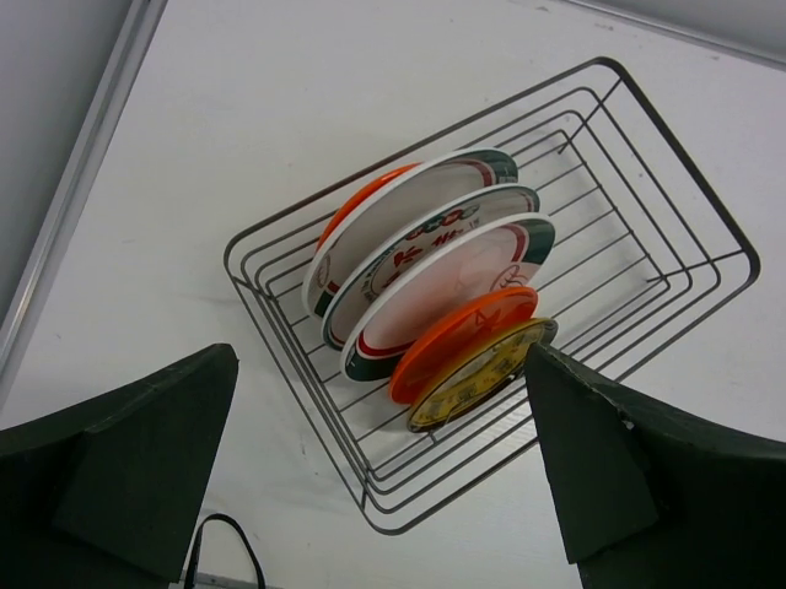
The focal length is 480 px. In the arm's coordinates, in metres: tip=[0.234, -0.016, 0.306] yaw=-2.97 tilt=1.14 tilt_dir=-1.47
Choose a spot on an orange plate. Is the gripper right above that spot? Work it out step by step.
Orange plate: pixel (500, 309)
Spot straight below the gripper: (342, 393)
Error right in the picture ≈ 0.118 m
Error up in the picture ≈ 0.060 m
Picture right, in the arm's axes = (cos(yaw), sin(yaw)) = (cos(-2.97), sin(-2.97)) = (-0.985, -0.171)
Picture up, in the arm's axes = (-sin(yaw), cos(yaw)) = (0.171, -0.985)
Move = error right × picture right + error up × picture up = 0.118 × (-0.985, -0.171) + 0.060 × (0.171, -0.985) = (-0.106, -0.079) m
New position = tip + move = (0.234, -0.016) + (-0.106, -0.079) = (0.128, -0.095) m
Length of the move = √((-0.106)² + (-0.079)²) = 0.132 m
Lined up (within 0.02 m)? 0.132 ≥ 0.02, so no
